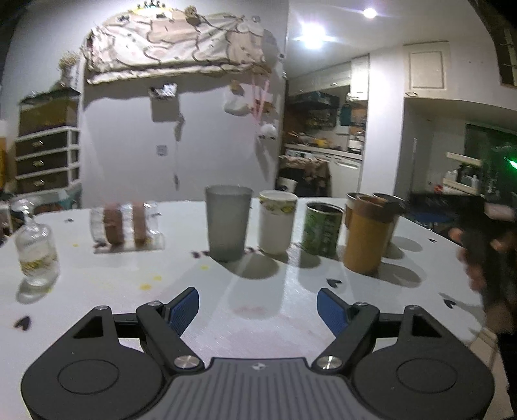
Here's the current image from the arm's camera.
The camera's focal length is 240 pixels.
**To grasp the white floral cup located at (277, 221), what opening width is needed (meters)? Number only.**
0.058

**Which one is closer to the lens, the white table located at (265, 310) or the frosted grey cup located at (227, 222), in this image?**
white table

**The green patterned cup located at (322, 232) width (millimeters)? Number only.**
66

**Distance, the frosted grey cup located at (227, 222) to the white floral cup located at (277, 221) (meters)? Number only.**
0.081

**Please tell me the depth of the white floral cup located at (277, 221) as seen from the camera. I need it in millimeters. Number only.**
387

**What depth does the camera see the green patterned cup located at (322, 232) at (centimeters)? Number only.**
41.2

